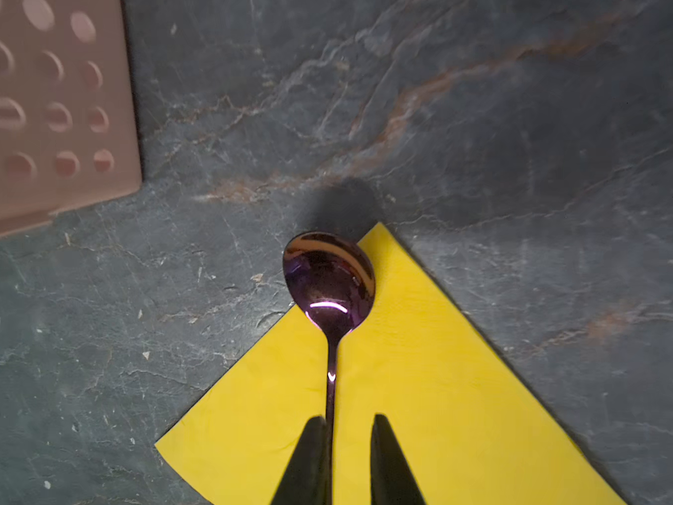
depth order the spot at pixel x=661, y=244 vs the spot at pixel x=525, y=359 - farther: spot at pixel x=525, y=359
